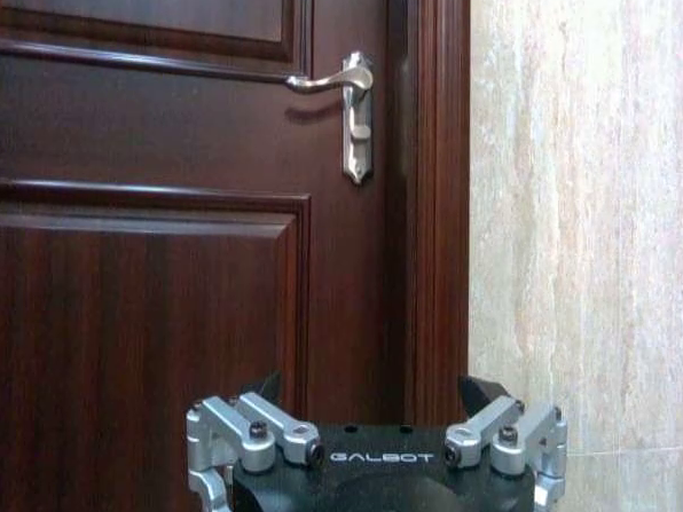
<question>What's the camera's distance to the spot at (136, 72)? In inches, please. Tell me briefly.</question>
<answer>In camera coordinates, the spot at (136, 72) has a depth of 21.2 in.</answer>
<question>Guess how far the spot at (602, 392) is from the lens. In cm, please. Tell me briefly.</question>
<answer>Along the camera's viewing axis, the spot at (602, 392) is 51.3 cm out.</answer>
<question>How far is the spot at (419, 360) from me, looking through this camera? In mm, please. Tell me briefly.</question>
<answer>The z-distance from the camera to the spot at (419, 360) is 471 mm.</answer>
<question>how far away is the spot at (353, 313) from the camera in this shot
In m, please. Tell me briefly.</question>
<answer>The camera is separated from the spot at (353, 313) by 0.569 m.</answer>
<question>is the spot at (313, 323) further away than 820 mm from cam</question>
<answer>no</answer>
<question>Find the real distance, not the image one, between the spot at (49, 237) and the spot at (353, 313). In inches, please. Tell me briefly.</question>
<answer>The estimated distance from the spot at (353, 313) to the spot at (49, 237) is 17.0 in.</answer>
